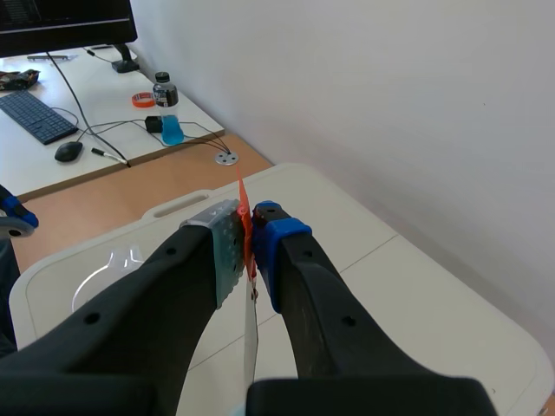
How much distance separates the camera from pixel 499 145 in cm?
52.7

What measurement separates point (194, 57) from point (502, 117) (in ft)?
3.37

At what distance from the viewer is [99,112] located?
1.21 metres

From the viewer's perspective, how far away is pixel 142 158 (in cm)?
103.9

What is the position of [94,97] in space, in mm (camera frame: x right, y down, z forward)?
(-720, -417, 1290)

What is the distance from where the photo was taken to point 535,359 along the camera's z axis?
1.426 ft

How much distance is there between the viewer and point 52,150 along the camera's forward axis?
1034 mm

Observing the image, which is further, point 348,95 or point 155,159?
point 155,159

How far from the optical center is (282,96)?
904 millimetres

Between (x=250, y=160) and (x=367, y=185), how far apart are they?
42.9cm

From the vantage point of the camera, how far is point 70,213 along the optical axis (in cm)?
86.1

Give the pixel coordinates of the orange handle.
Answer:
(242,206)

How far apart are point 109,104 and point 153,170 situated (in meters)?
0.45

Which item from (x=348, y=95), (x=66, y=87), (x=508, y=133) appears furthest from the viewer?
(x=66, y=87)

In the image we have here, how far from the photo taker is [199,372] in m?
0.40

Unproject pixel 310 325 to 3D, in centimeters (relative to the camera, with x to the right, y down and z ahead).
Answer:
(0.6, 2.5, 7.2)

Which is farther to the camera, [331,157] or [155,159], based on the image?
[155,159]

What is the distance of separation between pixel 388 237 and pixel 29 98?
53.10 inches
